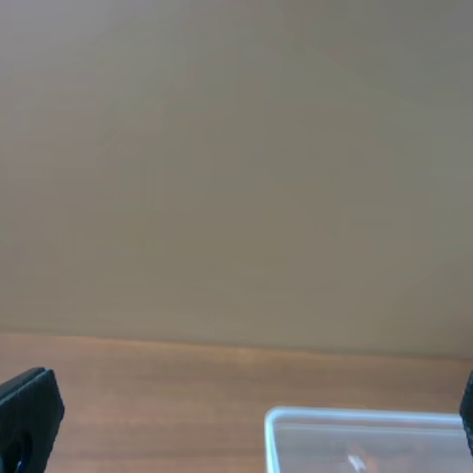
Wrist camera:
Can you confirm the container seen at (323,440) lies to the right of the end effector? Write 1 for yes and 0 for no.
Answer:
1
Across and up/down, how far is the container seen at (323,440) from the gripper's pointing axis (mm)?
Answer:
55 mm to the right, 273 mm down.
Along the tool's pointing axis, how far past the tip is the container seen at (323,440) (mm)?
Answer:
About 203 mm.
